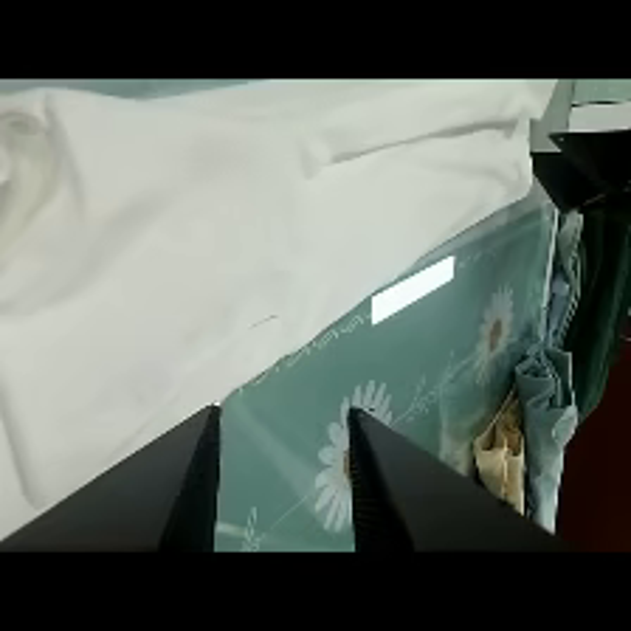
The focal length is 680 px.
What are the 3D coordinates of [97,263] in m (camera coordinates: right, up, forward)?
(-0.083, 0.027, 0.286)

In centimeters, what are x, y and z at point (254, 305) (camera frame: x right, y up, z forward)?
(-2.2, 1.2, 38.2)

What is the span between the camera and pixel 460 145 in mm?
563

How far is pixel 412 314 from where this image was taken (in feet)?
1.85

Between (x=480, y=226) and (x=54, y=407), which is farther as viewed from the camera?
(x=480, y=226)

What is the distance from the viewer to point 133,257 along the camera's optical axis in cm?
30.2

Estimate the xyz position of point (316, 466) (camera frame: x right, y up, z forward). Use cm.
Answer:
(1.6, -10.0, 48.2)

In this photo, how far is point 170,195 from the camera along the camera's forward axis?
0.31 meters

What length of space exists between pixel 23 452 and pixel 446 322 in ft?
1.44

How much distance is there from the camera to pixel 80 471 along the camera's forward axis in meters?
0.30

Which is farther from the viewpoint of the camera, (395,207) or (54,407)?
(395,207)

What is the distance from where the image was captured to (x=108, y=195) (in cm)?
28.3

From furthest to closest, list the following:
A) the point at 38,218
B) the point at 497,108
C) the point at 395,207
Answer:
the point at 497,108 > the point at 395,207 > the point at 38,218

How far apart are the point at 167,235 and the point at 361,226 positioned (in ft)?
0.59

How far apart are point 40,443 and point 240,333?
13.0 cm

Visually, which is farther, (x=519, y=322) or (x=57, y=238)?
(x=519, y=322)

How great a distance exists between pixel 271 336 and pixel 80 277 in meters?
0.15

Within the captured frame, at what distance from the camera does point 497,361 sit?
2.572ft

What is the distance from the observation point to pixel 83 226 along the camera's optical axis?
0.904 feet

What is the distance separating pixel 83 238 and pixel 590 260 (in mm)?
863

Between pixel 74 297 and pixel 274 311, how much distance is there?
14.3 centimetres

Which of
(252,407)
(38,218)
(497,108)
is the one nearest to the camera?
(38,218)

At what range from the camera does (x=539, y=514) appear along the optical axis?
2.879 feet
